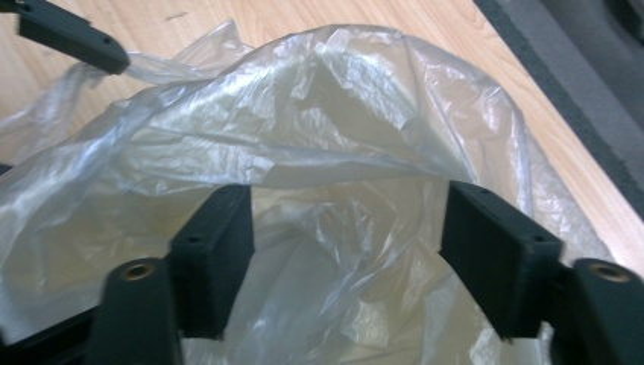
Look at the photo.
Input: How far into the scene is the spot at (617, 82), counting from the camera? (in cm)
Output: 129.1 cm
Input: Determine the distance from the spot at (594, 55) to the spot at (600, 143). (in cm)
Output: 39.1 cm
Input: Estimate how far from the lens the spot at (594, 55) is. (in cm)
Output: 130.5 cm
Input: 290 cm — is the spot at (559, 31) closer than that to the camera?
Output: Yep
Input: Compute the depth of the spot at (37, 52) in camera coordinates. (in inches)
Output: 9.7 in
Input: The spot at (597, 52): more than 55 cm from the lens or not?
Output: Yep
